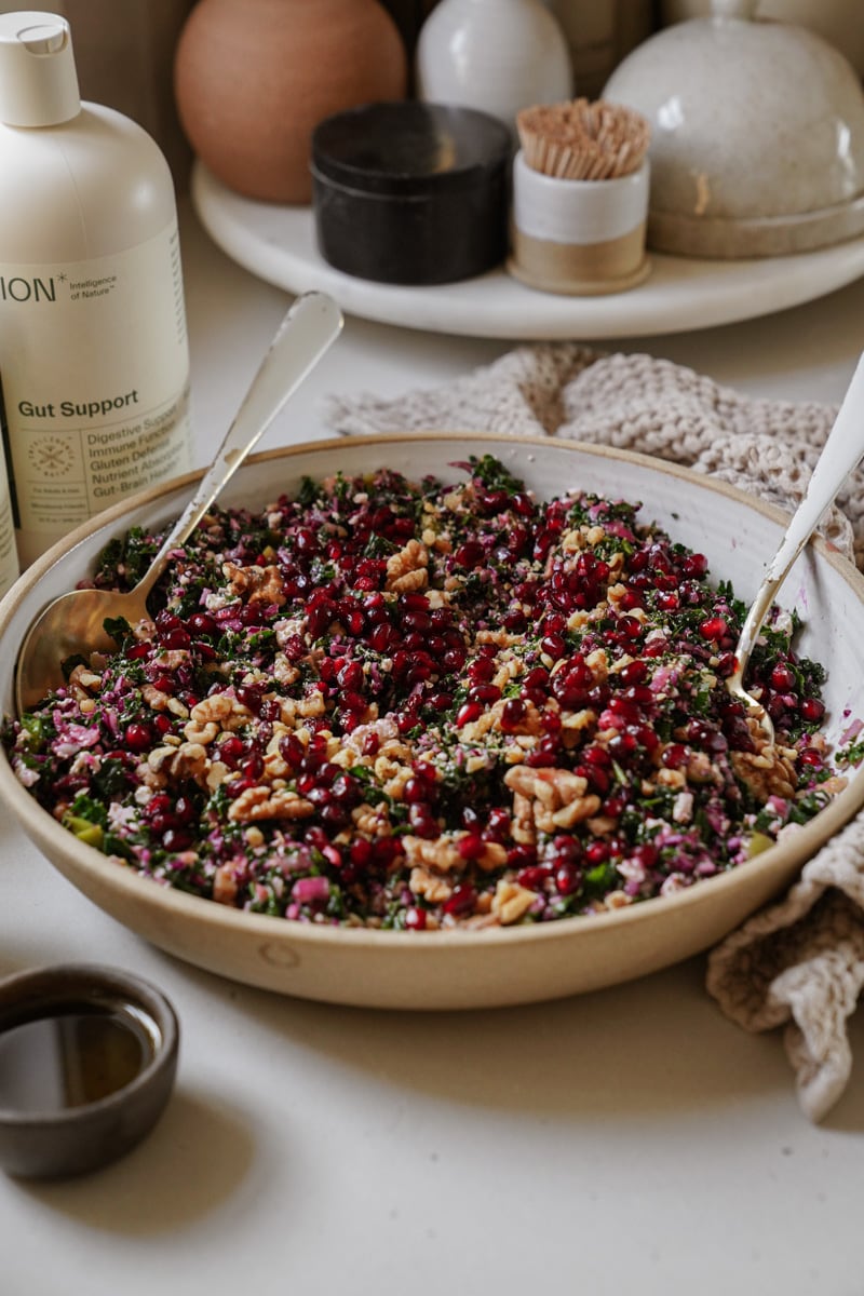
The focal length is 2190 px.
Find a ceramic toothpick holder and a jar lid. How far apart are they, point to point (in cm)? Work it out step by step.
Ceramic toothpick holder: at (578, 231), depth ≈ 103.0 cm
Jar lid: at (408, 147), depth ≈ 105.3 cm
Difference in the image plane ≈ 9.2 cm
Depth difference = 105.3 − 103.0 = 2.3 cm
Distance = √(difference in the image plane² + depth difference²) = √(9.2² + 2.3²) = 9.5 cm
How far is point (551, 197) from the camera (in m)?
1.02
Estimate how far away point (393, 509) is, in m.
0.90
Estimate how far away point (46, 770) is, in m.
0.78
